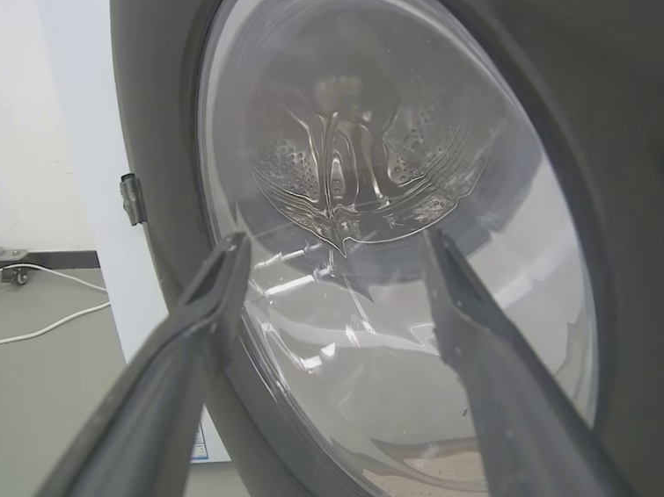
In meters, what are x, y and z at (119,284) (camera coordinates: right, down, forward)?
(-0.233, 0.040, 0.481)

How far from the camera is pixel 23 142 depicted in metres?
0.949

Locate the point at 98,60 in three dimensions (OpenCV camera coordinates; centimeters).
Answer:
(-20.3, -16.4, 36.7)

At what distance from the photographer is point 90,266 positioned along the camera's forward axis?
43.93 inches

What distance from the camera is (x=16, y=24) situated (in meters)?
0.824

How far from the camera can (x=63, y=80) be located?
0.375 meters

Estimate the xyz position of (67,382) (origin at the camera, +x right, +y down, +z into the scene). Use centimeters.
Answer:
(-48.2, 24.3, 80.5)

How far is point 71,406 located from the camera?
76.1cm

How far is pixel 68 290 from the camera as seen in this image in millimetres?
1050

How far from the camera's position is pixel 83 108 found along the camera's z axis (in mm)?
386

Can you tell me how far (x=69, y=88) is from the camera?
378mm

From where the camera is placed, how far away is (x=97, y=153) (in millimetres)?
406
